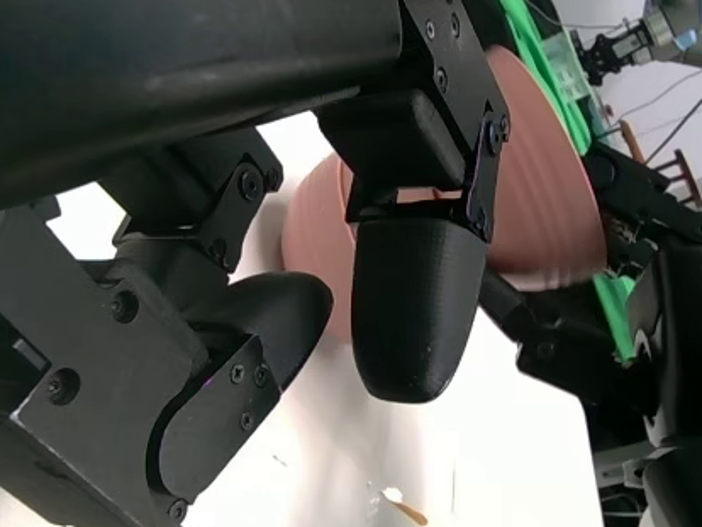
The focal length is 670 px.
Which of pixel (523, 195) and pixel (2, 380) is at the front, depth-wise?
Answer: Closer: pixel (2, 380)
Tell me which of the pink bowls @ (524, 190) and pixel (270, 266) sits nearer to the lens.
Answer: The pink bowls @ (524, 190) is closer to the camera.
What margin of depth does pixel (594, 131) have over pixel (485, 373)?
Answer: It's 795 mm farther away.
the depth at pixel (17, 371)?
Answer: 81 mm.
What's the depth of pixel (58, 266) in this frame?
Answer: 82 mm.
